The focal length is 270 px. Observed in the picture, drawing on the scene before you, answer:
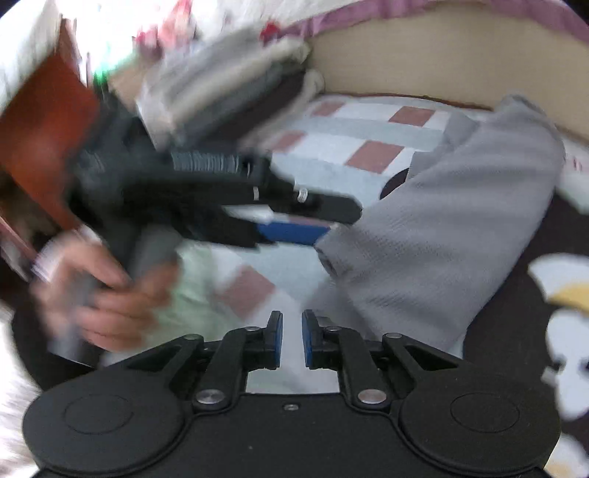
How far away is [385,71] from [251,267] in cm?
47.2

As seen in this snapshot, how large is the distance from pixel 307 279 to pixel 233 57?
454mm

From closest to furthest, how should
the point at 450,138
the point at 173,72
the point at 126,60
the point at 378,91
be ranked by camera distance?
the point at 450,138
the point at 173,72
the point at 378,91
the point at 126,60

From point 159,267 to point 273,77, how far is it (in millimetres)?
515

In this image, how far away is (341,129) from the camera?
1.490 ft

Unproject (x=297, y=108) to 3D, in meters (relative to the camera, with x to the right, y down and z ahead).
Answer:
(0.022, -0.346, 0.577)

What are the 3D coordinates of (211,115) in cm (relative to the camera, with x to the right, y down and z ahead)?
(-14.2, -26.0, 44.7)

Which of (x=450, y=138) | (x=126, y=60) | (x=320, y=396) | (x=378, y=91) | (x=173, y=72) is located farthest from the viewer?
(x=126, y=60)

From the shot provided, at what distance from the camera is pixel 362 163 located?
0.37 metres

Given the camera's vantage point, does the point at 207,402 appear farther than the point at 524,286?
No

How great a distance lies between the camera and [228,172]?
13.1 centimetres

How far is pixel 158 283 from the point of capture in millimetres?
161

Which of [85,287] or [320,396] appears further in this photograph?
[85,287]

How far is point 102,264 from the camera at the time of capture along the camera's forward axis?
13.9 cm

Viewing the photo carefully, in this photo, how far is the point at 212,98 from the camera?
1.429 ft

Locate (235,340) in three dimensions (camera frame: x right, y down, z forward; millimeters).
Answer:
(-18, 28, 89)

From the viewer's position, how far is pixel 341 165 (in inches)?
15.23

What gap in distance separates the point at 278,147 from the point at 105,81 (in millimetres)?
778

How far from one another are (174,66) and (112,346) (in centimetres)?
45.8

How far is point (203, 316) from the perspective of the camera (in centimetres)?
30.6

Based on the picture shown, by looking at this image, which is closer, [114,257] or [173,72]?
[114,257]

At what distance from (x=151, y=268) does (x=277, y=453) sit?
147 mm

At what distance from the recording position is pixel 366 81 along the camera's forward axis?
0.50 m
